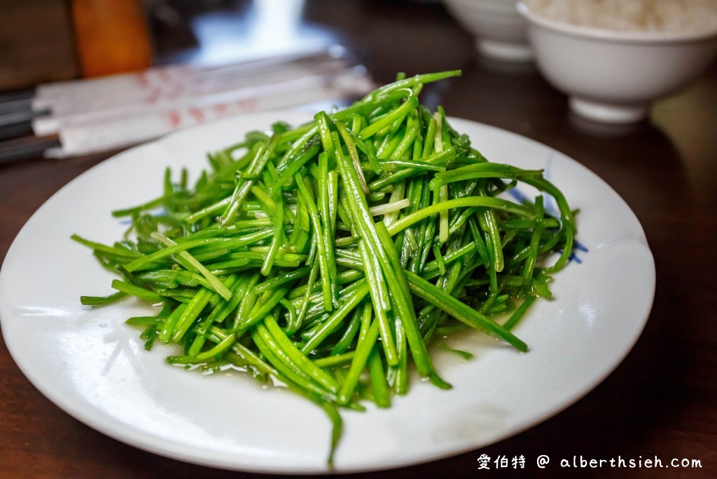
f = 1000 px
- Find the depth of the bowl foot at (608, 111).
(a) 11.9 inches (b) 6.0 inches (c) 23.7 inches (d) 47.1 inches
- c
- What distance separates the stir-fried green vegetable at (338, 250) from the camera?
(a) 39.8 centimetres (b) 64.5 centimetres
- a
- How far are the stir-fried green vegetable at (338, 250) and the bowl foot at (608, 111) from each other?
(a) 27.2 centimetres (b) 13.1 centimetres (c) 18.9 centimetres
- a
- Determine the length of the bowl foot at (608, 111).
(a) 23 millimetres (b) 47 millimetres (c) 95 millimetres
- b
